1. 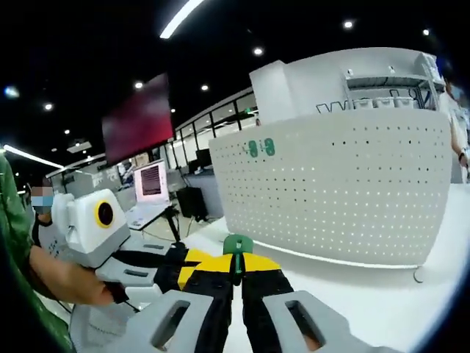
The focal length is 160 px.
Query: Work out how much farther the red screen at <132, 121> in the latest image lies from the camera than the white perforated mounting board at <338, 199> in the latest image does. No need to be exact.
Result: About 33 cm
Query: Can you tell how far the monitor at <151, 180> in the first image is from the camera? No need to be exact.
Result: About 80 cm
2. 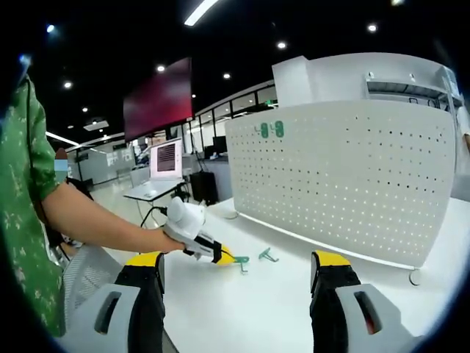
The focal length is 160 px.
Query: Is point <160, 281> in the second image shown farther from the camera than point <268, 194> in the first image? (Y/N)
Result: N
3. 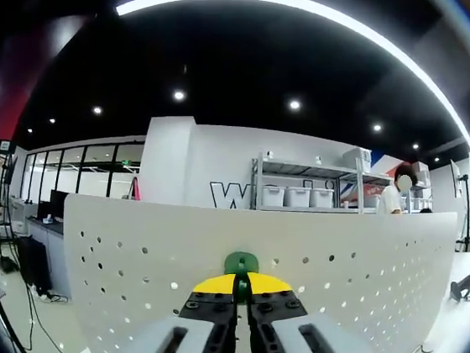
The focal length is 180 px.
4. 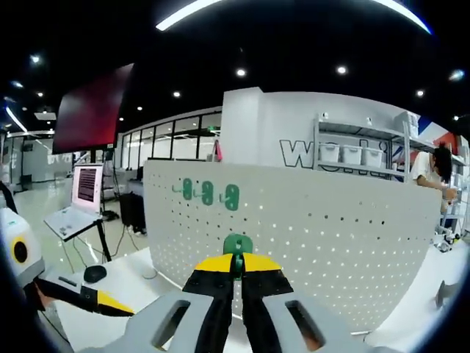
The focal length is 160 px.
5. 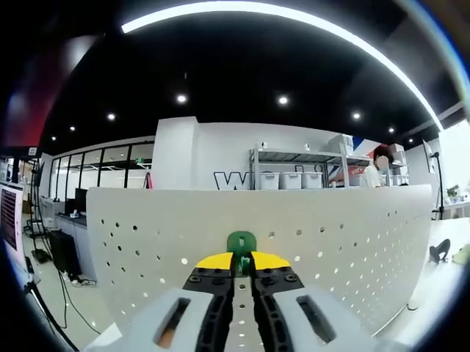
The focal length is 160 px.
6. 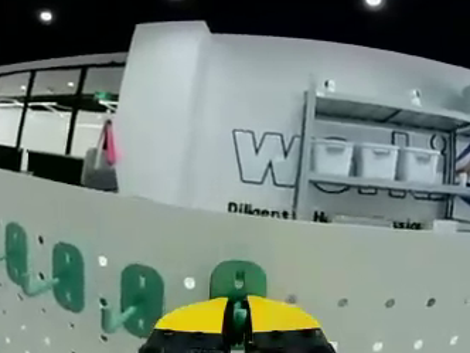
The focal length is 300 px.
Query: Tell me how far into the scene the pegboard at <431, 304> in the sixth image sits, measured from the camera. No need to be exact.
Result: About 12 cm
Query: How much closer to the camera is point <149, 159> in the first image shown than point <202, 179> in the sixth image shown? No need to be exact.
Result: 181 cm
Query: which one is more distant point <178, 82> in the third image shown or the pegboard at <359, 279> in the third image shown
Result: Point <178, 82> in the third image shown
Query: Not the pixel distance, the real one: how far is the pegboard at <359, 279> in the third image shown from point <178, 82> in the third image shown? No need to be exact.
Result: About 293 cm
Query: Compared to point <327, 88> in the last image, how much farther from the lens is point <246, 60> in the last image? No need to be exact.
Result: About 71 cm
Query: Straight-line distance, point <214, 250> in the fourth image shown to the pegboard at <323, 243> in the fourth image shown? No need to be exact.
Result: About 21 cm
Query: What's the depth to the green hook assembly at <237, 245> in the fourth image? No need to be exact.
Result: About 13 cm
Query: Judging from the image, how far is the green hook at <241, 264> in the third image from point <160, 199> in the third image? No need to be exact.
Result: About 236 cm
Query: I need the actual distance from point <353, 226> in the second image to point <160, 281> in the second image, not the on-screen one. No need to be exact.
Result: About 39 cm
